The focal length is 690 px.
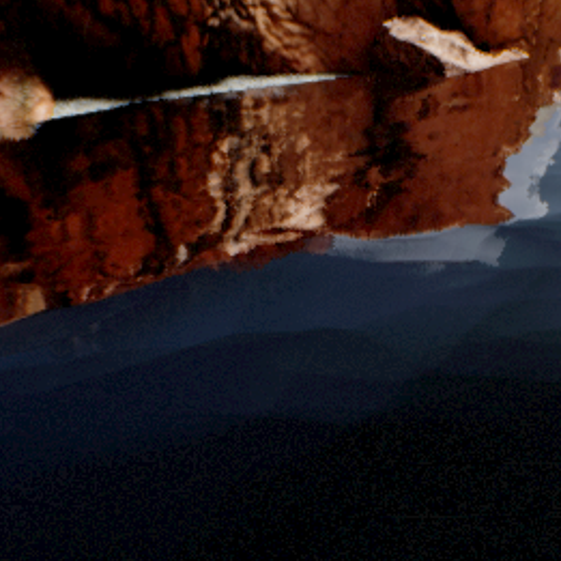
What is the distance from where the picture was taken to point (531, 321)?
13.4 metres

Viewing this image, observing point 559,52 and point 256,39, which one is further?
point 559,52

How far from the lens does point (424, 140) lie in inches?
1107

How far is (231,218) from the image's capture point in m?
21.3

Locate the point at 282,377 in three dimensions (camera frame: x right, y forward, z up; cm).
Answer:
(6, 1265, -179)

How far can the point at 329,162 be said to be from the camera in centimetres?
2634

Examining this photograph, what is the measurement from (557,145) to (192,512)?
71.3 ft

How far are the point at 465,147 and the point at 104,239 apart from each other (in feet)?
45.1

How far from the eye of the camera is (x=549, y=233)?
17.7 meters

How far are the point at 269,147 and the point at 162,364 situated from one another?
17070mm

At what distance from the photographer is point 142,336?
14917 mm

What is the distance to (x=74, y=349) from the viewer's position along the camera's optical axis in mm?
14720

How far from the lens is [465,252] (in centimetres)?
1712

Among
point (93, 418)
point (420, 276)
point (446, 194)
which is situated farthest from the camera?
point (446, 194)

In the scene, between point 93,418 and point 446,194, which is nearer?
point 93,418

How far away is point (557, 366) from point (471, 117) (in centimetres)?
2196

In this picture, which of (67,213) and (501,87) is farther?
(501,87)

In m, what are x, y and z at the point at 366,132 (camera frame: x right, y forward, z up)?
(3.78, 30.37, 6.06)

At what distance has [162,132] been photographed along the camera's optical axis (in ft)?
110

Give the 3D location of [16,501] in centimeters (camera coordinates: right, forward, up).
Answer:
(-375, 1040, -325)

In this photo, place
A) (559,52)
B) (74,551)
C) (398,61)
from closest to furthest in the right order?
1. (74,551)
2. (398,61)
3. (559,52)

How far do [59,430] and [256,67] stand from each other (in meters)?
35.5

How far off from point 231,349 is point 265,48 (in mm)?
33802
